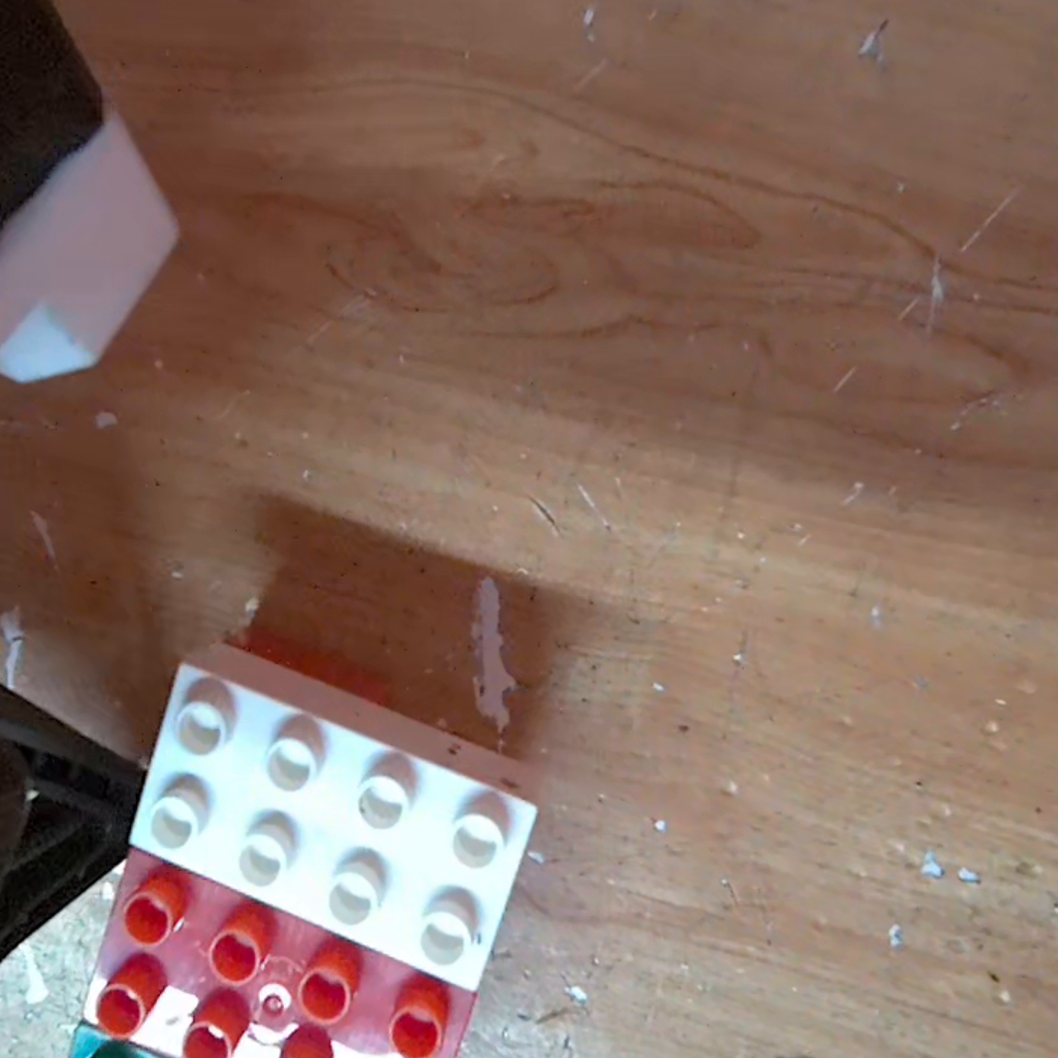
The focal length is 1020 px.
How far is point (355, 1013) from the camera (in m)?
0.174
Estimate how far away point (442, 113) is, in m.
0.201
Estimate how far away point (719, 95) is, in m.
0.193
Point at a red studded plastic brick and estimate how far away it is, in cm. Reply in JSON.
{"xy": [243, 993], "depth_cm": 17.6}
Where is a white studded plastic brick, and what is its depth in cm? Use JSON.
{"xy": [304, 799], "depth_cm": 17.1}
